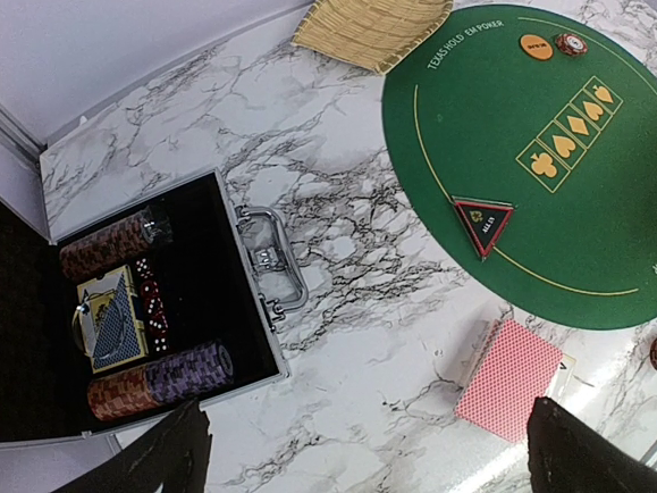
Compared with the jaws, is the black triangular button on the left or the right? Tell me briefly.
Hmm, right.
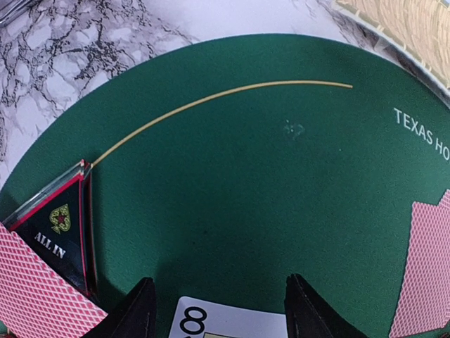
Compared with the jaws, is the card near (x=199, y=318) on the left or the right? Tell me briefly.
Hmm, left.
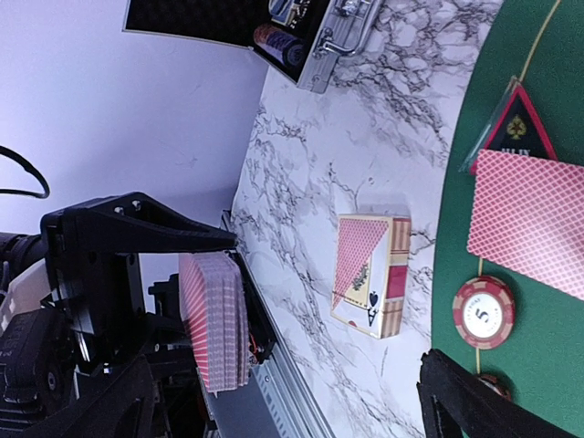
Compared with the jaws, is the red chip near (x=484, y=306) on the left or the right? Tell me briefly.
Hmm, right.
